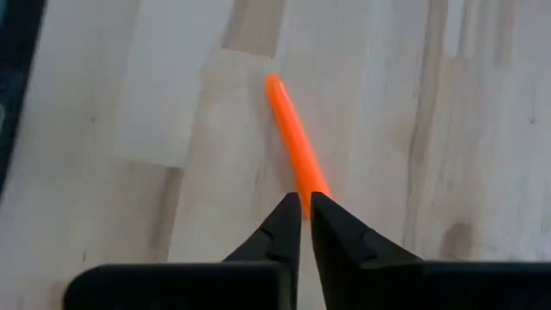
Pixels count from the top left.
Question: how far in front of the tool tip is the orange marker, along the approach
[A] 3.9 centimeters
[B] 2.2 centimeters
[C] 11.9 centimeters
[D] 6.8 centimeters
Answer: [A]

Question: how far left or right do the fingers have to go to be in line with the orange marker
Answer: 0.6 centimeters to the right

